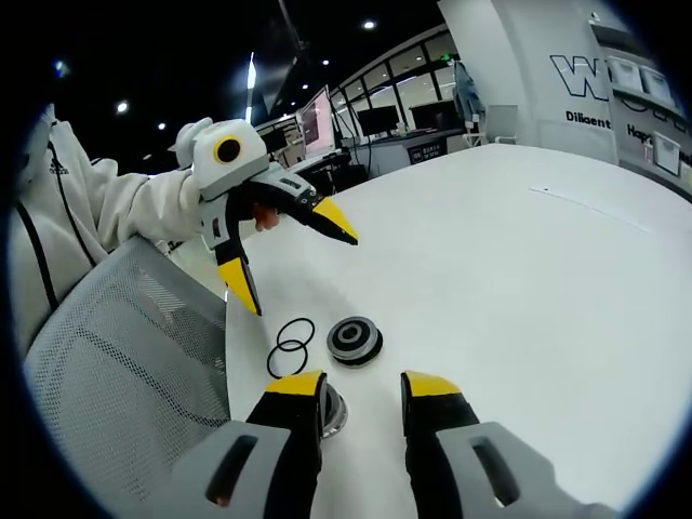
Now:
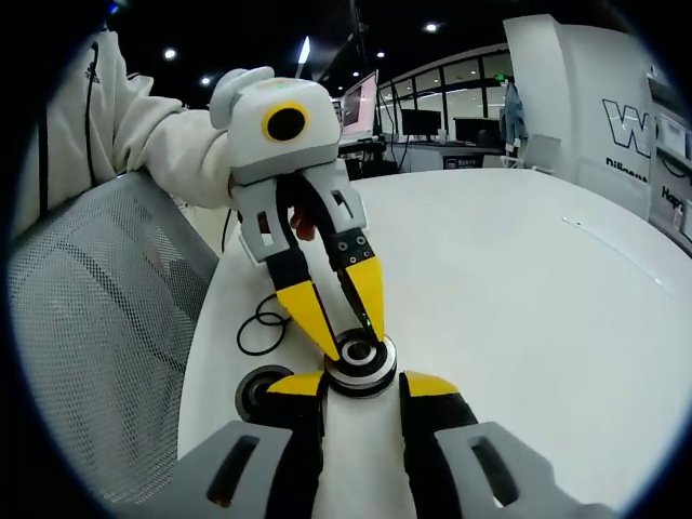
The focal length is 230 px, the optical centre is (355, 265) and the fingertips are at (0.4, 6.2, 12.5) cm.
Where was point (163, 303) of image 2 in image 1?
[177, 361]
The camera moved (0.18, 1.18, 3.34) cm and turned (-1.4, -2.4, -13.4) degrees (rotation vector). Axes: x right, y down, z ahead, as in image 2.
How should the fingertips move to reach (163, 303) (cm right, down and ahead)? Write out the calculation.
Match in image 1: (177, 361)
Lens distortion: too large to triangulate
Depth: about 18.9 cm
Right of the camera: about -21.7 cm
Down from the camera: about 4.2 cm
From the fingertips = (right, down, depth) - fingertips = (-21.7, 4.2, 18.9) - (0.4, 6.2, 12.5) = (-22.1, -2.0, 6.4) cm
Would the fingertips close on that exact spot? no
